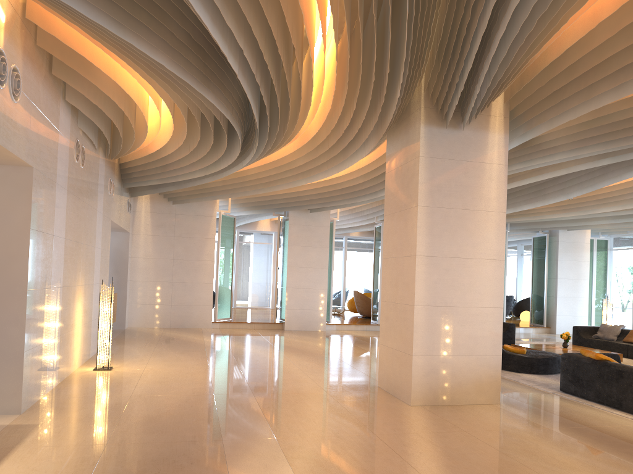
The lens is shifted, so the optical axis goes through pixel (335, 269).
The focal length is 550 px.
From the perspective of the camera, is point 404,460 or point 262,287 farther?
point 262,287

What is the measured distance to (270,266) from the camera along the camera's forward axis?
77.8ft

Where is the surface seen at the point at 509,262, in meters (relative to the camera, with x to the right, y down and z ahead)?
(8.26, -0.29, 26.10)

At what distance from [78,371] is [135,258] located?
749 cm

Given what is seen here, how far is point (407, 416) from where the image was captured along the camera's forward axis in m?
6.26

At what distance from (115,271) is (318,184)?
5.95 metres

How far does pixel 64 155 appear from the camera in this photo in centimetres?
712

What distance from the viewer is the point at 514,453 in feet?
16.5

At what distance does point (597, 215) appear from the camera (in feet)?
48.3

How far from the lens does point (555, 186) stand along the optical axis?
1198 centimetres

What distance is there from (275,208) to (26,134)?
433 inches

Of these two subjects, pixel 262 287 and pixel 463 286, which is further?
pixel 262 287

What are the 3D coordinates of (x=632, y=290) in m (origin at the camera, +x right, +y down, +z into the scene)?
(10.14, 0.74, 18.71)

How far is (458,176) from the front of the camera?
7.01 m

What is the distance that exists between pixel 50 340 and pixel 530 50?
252 inches

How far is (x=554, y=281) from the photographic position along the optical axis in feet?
61.1

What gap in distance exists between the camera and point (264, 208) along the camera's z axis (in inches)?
648

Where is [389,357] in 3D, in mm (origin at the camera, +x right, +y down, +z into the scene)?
(751, 1226, 7588)

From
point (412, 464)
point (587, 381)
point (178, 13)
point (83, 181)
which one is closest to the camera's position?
point (412, 464)

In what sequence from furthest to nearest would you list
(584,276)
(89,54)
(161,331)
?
(584,276)
(161,331)
(89,54)

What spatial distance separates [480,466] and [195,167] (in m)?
8.19

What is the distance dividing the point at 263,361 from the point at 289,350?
1.70m

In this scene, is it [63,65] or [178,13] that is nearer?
[178,13]
